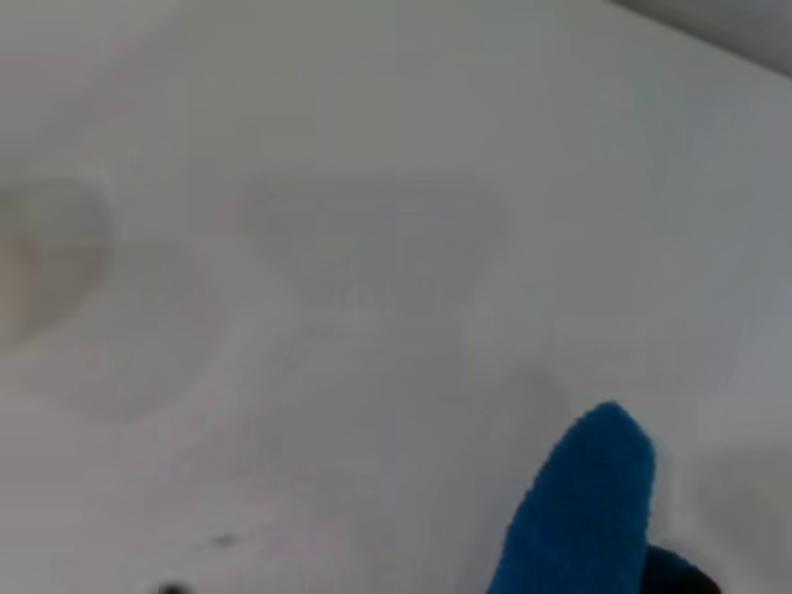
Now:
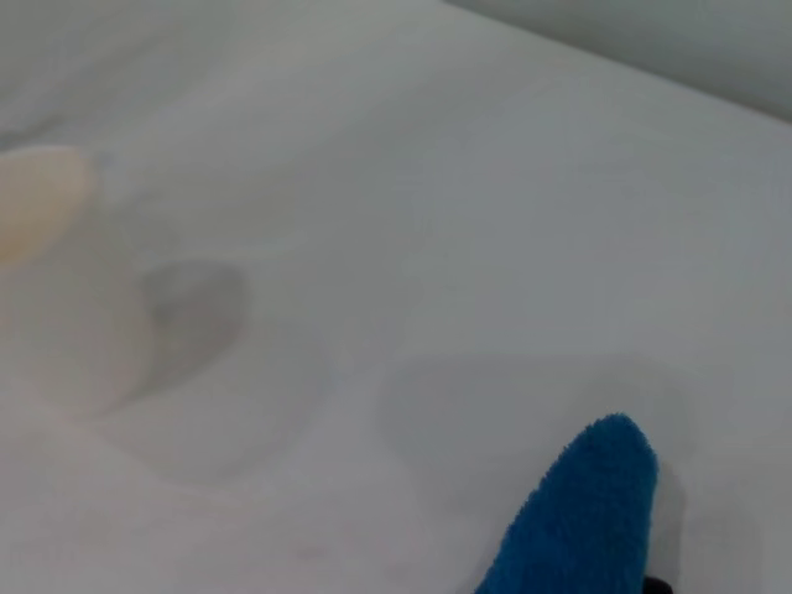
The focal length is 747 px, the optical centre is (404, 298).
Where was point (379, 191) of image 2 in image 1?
[230, 98]
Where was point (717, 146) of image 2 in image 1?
[555, 40]
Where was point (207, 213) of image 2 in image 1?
[44, 130]
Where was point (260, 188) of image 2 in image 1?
[99, 98]
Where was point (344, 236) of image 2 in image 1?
[200, 152]
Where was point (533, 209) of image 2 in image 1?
[388, 115]
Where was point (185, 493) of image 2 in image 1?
[77, 433]
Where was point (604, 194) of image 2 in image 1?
[453, 96]
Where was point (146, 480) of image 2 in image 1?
[35, 425]
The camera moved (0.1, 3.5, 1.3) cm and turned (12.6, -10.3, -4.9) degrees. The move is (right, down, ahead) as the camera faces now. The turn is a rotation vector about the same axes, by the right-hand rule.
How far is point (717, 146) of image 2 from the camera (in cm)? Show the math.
In image 1: (555, 40)
Lens distortion: small
Corrected for the turn = (555, 40) rotated by (-12.6, 10.3, 4.9) degrees = (706, 224)
Parallax in y = 224 - 146 = 78 px
Pixels from centre = 224 - 298 = -74 px
Depth = (focal length · move down - pixels from centre · move ahead) / parallax = (747 · 3.5 - (-74) · 1.3) / 78 = (2614.5 - (-96.2)) / 78 = 2710.7 / 78 = 34.8 cm
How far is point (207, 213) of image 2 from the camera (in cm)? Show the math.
In image 1: (44, 130)
Lens distortion: small
Corrected for the turn = (44, 130) rotated by (-12.6, 10.3, 4.9) degrees = (212, 281)
Parallax in y = 281 - 213 = 68 px
Pixels from centre = 281 - 298 = -17 px
Depth = (focal length · move down - pixels from centre · move ahead) / parallax = (747 · 3.5 - (-17) · 1.3) / 68 = (2614.5 - (-22.1)) / 68 = 2636.6 / 68 = 38.8 cm
